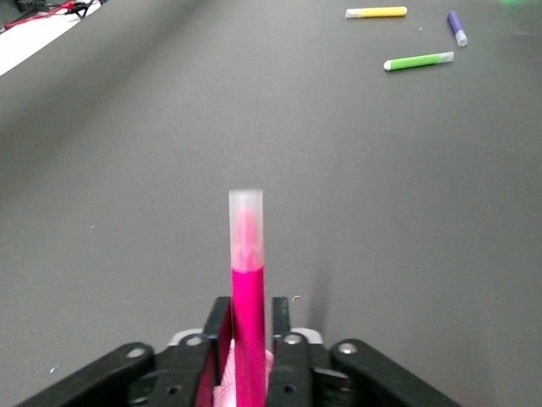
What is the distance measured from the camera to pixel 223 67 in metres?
0.553

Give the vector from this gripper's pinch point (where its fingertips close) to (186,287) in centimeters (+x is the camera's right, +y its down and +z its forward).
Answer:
(-7.0, 1.2, 13.9)

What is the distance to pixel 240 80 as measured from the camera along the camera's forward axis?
52.9cm

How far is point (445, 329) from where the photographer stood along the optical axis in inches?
11.06

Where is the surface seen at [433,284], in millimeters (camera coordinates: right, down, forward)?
(151, 73, 308)

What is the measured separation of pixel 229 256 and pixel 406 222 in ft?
0.632

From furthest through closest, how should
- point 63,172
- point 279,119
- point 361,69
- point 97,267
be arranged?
point 361,69 > point 279,119 > point 63,172 > point 97,267

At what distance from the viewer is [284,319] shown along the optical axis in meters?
0.139

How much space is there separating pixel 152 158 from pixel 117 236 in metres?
0.118

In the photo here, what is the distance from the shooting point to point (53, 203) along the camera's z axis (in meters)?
0.365

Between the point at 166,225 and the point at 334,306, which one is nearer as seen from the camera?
the point at 334,306

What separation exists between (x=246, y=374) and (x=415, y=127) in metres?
0.420

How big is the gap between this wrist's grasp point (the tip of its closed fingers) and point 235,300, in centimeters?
2.4

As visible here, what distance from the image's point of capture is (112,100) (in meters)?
0.490

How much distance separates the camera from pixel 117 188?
1.242ft

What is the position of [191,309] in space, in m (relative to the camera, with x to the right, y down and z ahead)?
(-0.072, 0.091, 0.290)

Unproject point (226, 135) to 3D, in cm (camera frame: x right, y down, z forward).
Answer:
(-6.3, -9.6, 44.1)

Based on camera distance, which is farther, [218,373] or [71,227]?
[71,227]

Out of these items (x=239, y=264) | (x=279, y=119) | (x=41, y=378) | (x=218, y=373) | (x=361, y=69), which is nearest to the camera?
(x=218, y=373)

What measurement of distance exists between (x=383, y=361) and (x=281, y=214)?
0.258 metres

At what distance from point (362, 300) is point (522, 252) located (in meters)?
0.180

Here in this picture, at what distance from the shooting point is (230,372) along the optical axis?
0.595 ft

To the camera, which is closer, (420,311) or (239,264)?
(239,264)

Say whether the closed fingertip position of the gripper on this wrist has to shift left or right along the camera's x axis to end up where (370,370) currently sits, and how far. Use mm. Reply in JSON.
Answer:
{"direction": "right", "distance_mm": 40}

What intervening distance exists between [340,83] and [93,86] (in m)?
0.391

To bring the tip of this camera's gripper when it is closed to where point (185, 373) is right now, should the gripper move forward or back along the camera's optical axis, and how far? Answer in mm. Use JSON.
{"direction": "back", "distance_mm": 70}

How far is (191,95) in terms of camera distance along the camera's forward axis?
49.9 centimetres
